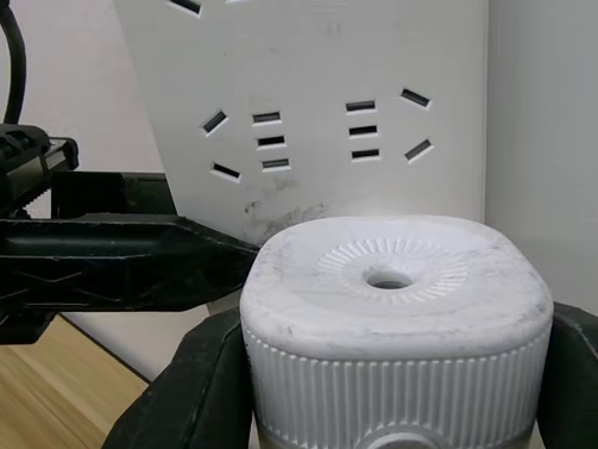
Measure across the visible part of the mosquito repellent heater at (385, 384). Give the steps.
True size ≈ 4.9 cm
Edges: (252, 384), (541, 384)
Size in the image = 541 − 252 = 289 px
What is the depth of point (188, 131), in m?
0.111
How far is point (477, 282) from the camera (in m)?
0.083
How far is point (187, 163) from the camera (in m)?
0.115
